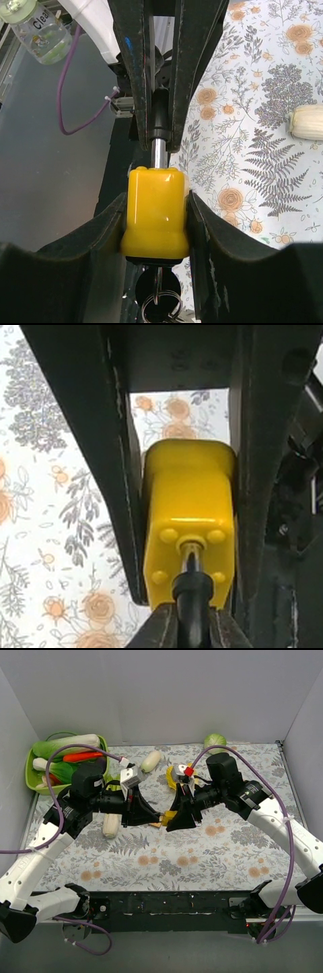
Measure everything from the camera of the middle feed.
1. Please report the distance between the lens and the spot at (82, 441).
Close to 15.0 cm.
2. Between the spot at (82, 441) and the spot at (202, 472), what's the distance?
3.4 cm
3. Quick one: depth of the spot at (47, 500)?
The camera is 52.0 cm from the spot at (47, 500).
4. Can you tell how far the spot at (78, 403) is from the camera?
That's 14.5 cm.
5. Which object has the greater depth, the spot at (206, 380) or the spot at (100, 359)?
I'd go with the spot at (206, 380).
6. Does the spot at (202, 472) or the spot at (130, 646) sit farther from the camera?
I think the spot at (202, 472).
7. How far off is the spot at (130, 646) from the spot at (78, 403)?
6.7 cm or so.
